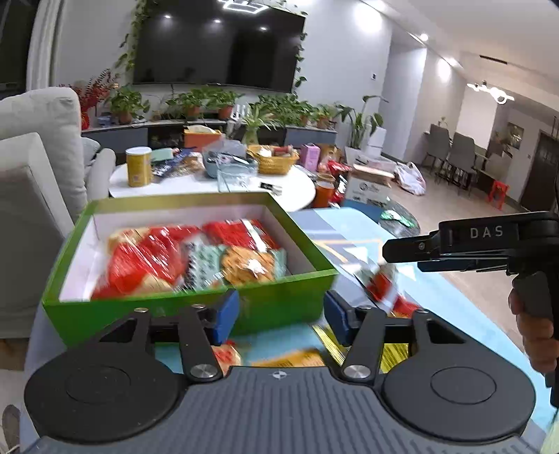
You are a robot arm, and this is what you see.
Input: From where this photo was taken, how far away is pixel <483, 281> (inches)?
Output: 54.9
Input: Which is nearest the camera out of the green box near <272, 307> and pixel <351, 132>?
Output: green box near <272, 307>
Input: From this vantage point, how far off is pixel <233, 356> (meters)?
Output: 0.198
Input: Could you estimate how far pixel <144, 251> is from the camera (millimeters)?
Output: 211
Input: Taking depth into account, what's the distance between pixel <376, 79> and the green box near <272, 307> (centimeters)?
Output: 364.9
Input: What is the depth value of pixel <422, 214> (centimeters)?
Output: 213.4
